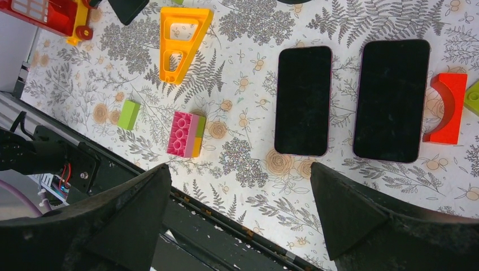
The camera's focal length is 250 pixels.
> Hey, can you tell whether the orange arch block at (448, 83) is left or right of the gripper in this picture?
right
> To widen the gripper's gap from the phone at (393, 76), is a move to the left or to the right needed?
left
